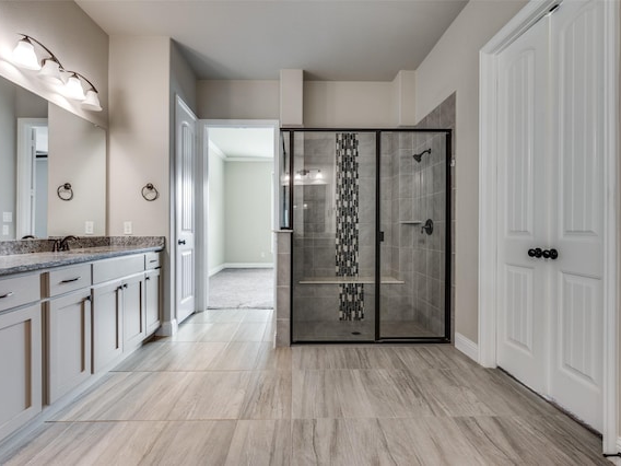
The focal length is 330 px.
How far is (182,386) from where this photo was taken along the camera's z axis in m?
2.12

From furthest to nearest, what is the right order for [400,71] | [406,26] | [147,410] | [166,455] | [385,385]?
1. [400,71]
2. [406,26]
3. [385,385]
4. [147,410]
5. [166,455]

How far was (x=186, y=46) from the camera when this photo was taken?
331 centimetres

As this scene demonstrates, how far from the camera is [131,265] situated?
254 centimetres

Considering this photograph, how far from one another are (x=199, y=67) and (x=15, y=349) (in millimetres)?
3318

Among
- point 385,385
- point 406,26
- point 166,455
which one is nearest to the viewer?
point 166,455

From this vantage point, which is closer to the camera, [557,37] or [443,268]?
[557,37]

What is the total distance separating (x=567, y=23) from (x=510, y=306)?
66.3 inches

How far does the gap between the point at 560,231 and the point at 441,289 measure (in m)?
1.31

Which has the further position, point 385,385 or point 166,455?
point 385,385

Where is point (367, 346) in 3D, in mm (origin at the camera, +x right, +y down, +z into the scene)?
(496, 984, 2921)

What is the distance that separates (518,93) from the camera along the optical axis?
7.22 feet

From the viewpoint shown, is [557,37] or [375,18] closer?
[557,37]

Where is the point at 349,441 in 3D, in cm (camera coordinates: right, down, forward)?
(18, 99, 159)

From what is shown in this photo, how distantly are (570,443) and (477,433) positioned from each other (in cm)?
40

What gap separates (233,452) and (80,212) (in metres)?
2.34

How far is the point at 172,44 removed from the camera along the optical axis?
10.5 ft

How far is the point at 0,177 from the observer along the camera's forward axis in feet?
6.43

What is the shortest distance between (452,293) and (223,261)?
21.1 feet

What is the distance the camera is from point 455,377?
2280mm

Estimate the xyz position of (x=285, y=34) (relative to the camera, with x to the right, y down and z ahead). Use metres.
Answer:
(-0.23, -1.86, 3.13)

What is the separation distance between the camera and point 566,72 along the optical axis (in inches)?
71.7

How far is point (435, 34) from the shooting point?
318 centimetres
